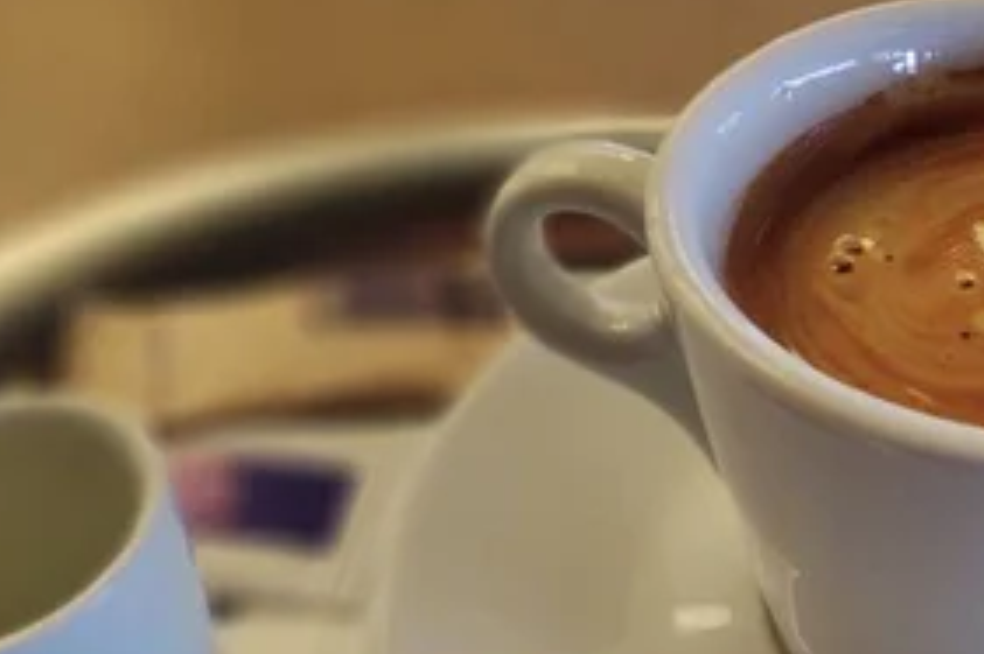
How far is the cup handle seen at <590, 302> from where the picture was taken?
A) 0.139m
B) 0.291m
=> B
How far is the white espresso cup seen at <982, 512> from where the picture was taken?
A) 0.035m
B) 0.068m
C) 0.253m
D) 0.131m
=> C
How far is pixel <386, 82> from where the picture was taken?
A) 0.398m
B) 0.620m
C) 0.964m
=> A
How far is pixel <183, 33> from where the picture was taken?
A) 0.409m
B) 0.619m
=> A
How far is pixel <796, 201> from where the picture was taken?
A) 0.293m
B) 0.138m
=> A
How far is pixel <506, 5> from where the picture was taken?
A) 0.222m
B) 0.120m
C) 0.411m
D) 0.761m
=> C
